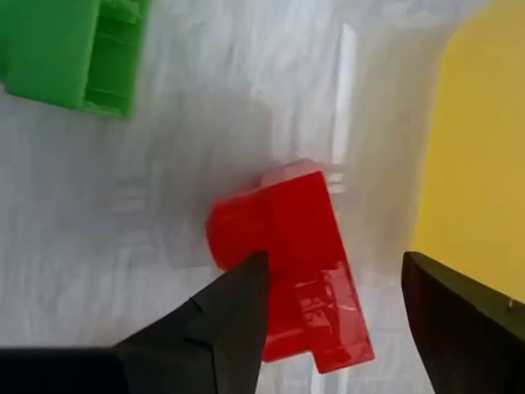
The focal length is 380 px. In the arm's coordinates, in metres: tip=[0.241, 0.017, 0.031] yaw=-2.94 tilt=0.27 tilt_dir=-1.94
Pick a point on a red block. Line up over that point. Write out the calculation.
Red block: at (278, 221)
Where the gripper would land: (327, 266)
Gap right in the image ≈ -0.014 m
Gap up in the image ≈ 0.014 m
Image right, in the arm's axes = (cos(yaw), sin(yaw)) = (cos(-2.94), sin(-2.94)) = (-0.980, -0.200)
Image up, in the arm's axes = (-sin(yaw), cos(yaw)) = (0.200, -0.980)
Move = gap right · image right + gap up · image up = -0.014 · (-0.980, -0.200) + 0.014 · (0.200, -0.980) = (0.017, -0.011) m
New position = tip + move = (0.241, 0.017) + (0.017, -0.011) = (0.258, 0.006) m
Length of the move = √(0.017² + (-0.011)²) = 0.02025 m
Lined up before the move (within 0.02 m)? 0.02025 ≥ 0.02, so no
